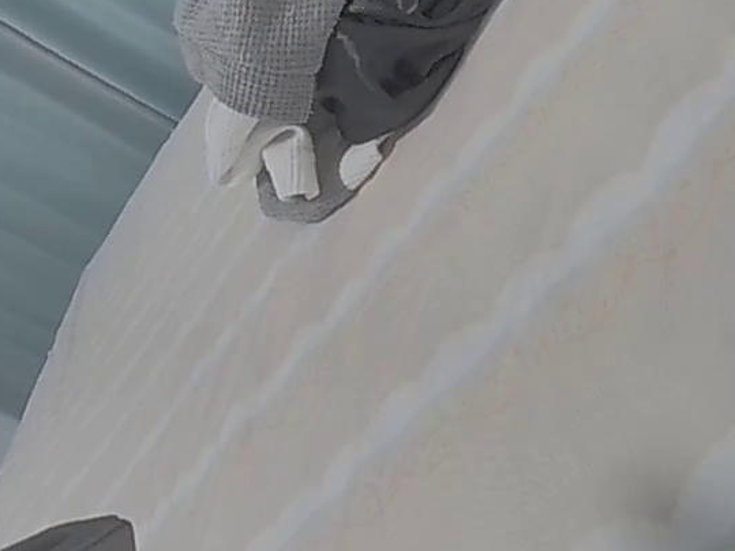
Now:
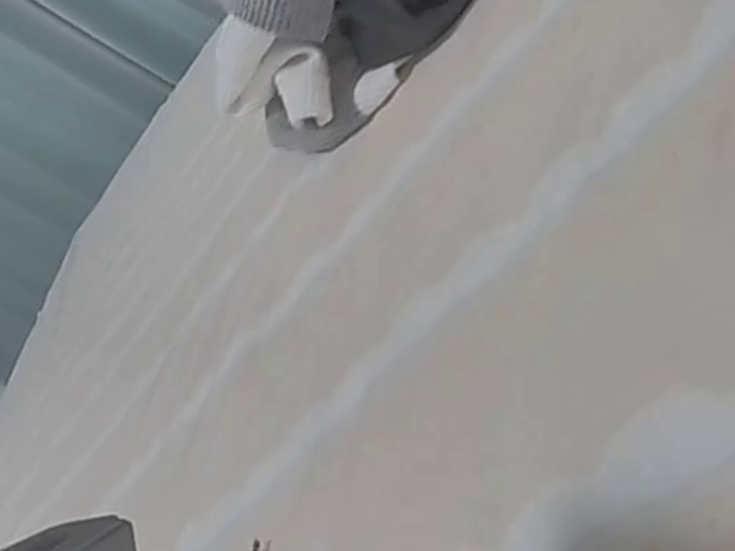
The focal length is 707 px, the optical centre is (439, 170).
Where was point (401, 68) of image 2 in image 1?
[383, 145]
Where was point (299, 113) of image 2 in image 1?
[286, 190]
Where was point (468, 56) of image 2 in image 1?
[445, 140]
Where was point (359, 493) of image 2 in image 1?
out of view
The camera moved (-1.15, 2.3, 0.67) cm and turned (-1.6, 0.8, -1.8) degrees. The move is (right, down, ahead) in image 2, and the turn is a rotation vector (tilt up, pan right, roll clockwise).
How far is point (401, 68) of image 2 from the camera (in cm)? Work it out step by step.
In image 1: (383, 145)
Lens distortion: small
Without the rotation = (383, 145) rotated by (1.6, -0.8, 1.8) degrees = (374, 123)
Parallax in y = 123 - 68 = 55 px
Pixels from centre = 123 - 170 = -47 px
Depth = (focal length · move down - pixels from centre · move ahead) / parallax = (707 · 2.3 - (-47) · 0.67) / 55 = (1626.1 - (-31.49)) / 55 = 1657.59 / 55 = 30.1 cm
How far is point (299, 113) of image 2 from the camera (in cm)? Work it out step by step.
In image 1: (286, 190)
Lens distortion: small
Without the rotation = (286, 190) rotated by (1.6, -0.8, 1.8) degrees = (275, 165)
Parallax in y = 165 - 113 = 52 px
Pixels from centre = 165 - 170 = -5 px
Depth = (focal length · move down - pixels from centre · move ahead) / parallax = (707 · 2.3 - (-5) · 0.67) / 52 = (1626.1 - (-3.35)) / 52 = 1629.45 / 52 = 31.3 cm
